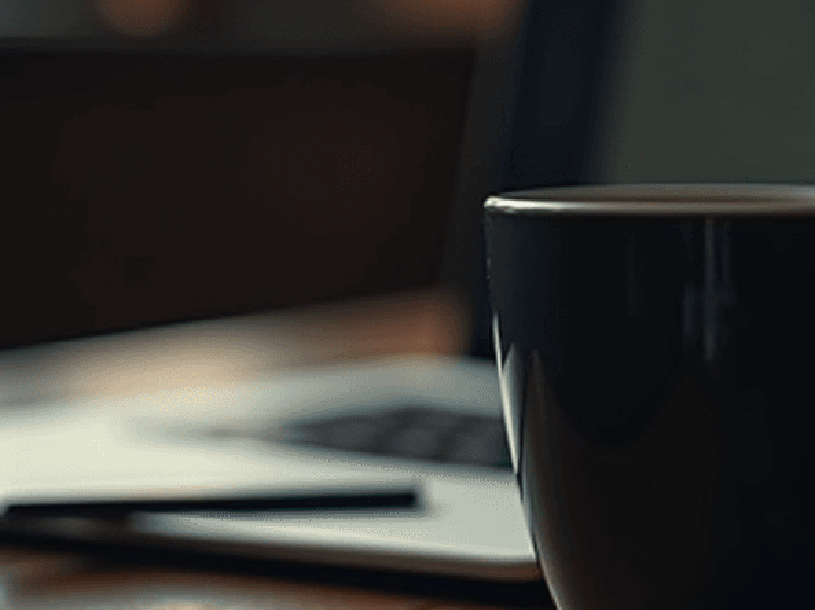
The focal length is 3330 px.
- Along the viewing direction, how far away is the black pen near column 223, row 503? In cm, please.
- Somewhere near 87 centimeters.
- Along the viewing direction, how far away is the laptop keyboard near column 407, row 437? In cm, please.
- Somewhere near 98 centimeters.
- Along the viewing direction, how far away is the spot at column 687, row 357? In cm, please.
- Somewhere near 74 centimeters.
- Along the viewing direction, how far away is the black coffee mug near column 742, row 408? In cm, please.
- Somewhere near 74 centimeters.
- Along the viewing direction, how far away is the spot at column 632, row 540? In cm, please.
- Somewhere near 75 centimeters.
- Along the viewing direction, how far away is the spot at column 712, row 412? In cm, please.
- Somewhere near 74 centimeters.
